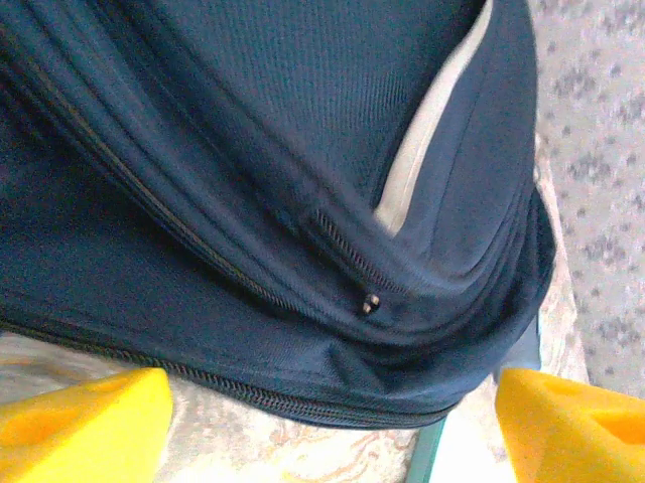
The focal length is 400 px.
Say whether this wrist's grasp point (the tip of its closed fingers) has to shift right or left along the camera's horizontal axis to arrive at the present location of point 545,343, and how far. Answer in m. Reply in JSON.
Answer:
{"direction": "right", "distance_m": 0.244}

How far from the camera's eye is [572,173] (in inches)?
21.92

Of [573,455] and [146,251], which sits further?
[146,251]

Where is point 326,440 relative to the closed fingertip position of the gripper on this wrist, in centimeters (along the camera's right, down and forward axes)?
(0.1, 5.4, 8.2)

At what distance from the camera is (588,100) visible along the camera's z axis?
54.3 cm

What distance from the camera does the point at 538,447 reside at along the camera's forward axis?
0.249ft

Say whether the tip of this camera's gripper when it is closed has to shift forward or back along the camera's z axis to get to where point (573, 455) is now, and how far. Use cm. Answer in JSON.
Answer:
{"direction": "back", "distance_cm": 2.8}

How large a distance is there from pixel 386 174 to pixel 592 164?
532 mm

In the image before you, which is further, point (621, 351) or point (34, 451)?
point (621, 351)

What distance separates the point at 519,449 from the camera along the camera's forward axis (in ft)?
0.273

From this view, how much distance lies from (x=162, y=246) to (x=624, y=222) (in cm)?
60.6

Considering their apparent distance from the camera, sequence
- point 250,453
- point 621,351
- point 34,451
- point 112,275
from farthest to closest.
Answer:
point 621,351 > point 250,453 > point 112,275 > point 34,451

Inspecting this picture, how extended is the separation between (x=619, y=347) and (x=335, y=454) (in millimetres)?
536

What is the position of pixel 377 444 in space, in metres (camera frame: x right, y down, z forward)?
(0.028, 0.101, 0.196)

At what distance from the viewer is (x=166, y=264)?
11.0 centimetres

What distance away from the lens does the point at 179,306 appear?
0.108 meters

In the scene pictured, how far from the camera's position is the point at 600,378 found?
549 millimetres

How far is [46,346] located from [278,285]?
62 mm

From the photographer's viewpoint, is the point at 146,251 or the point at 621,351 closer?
the point at 146,251

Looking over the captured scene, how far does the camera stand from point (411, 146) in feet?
0.506

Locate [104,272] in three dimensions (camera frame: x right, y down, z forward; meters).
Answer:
(-0.055, 0.008, 0.100)

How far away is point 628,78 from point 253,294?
620 mm

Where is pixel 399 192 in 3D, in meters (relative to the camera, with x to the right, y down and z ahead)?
(0.030, -0.018, 0.149)

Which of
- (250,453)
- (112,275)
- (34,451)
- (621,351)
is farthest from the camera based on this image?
(621,351)

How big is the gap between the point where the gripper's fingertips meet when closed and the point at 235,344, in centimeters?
3.4

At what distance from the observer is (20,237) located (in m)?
0.092
